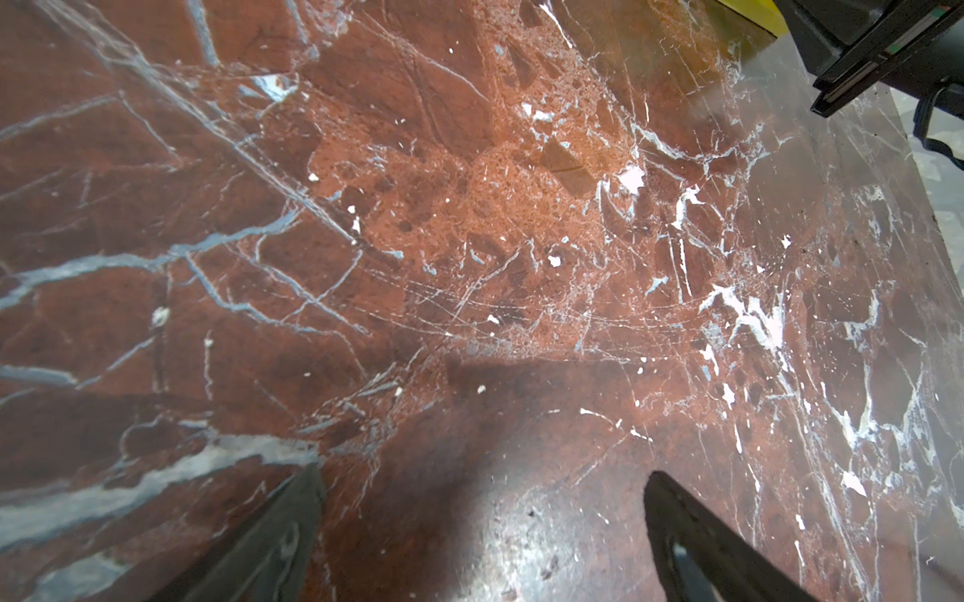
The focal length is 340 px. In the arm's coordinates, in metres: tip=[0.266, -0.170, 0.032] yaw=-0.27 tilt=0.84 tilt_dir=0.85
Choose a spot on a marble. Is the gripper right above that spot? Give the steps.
Marble: pixel (497, 256)
Spot straight below the gripper: (450, 474)
Offset right in the image ≈ 0.019 m
Offset up in the image ≈ 0.077 m
Image right, in the arm's axes = (cos(yaw), sin(yaw)) = (cos(-0.27), sin(-0.27)) = (0.964, -0.267)
Image up, in the arm's axes = (-sin(yaw), cos(yaw)) = (0.267, 0.964)
Move = offset right × image right + offset up × image up = 0.019 × (0.964, -0.267) + 0.077 × (0.267, 0.964) = (0.039, 0.069) m
New position = tip + move = (0.266, -0.170) + (0.039, 0.069) = (0.305, -0.101) m
Distance to move = √(0.039² + 0.069²) = 0.079 m
Lined up (within 0.02 m)? 0.079 ≥ 0.02, so no
